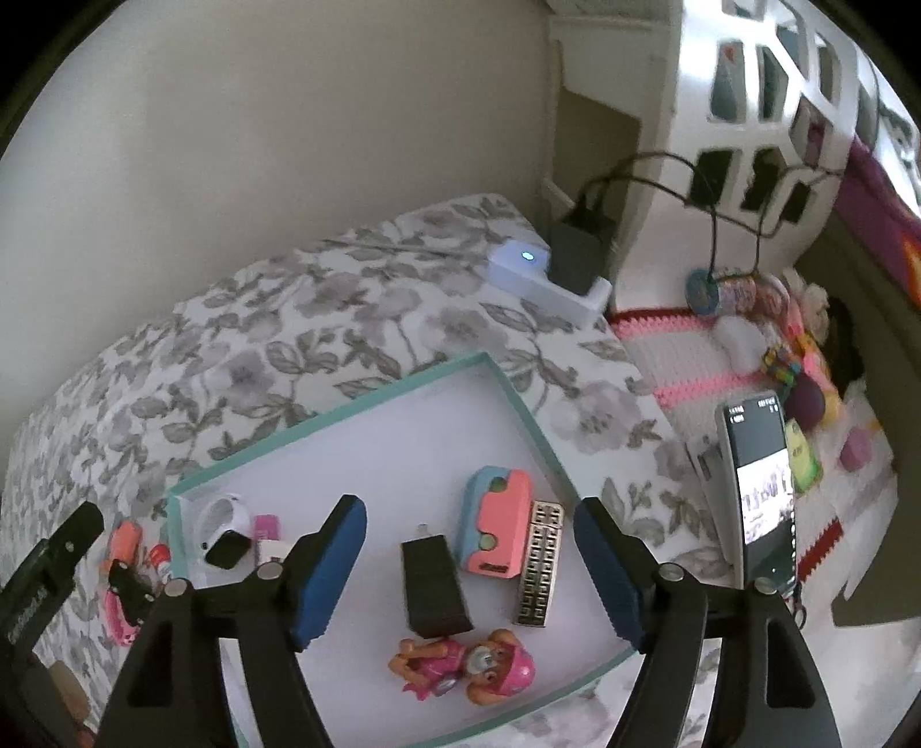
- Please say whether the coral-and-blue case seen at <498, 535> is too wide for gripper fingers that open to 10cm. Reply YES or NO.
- NO
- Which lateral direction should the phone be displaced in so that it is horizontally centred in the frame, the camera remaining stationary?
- left
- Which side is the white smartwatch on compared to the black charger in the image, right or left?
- left
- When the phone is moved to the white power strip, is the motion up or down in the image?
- up
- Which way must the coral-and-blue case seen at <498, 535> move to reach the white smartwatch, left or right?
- left
